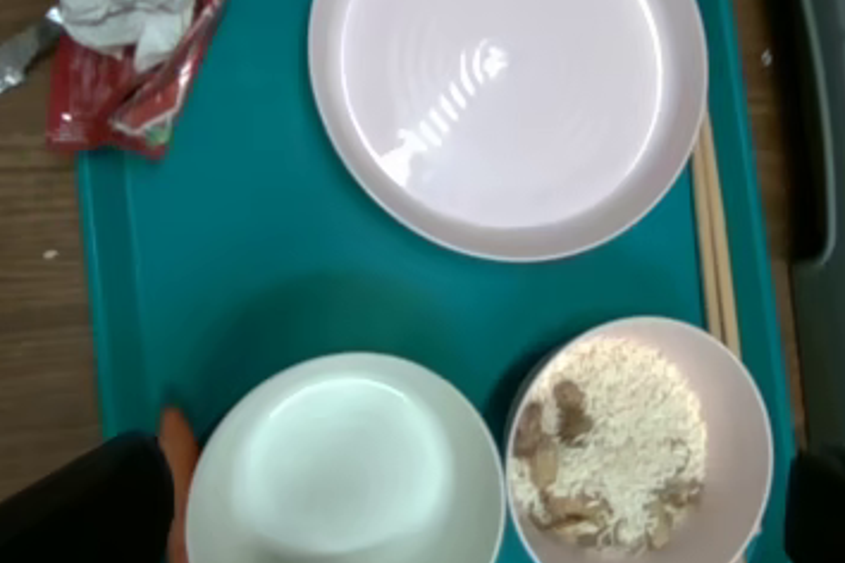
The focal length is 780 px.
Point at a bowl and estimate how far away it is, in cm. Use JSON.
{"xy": [349, 487], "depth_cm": 33.2}
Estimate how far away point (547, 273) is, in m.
0.365
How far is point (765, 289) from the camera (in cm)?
37.5
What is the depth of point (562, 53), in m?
0.373
